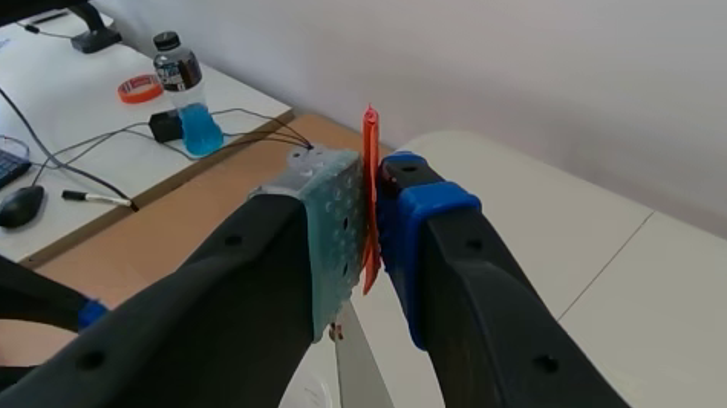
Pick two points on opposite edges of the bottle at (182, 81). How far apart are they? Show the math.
Real size ≈ 22.9 cm
Edges: (163, 32), (210, 153)
Size in the image = √((210 - 163)² + (153 - 32)²) = 130 px
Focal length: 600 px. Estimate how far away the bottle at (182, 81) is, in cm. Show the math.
Distance = focal length · real size / size in the image = 600 · 22.9 / 130 = 105.7 cm
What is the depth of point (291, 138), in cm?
112.1
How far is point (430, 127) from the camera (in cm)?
96.2
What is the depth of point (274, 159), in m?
1.074
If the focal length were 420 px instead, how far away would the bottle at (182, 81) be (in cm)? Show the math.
Distance = focal length · real size / size in the image = 420 · 22.9 / 130 = 74.0 cm
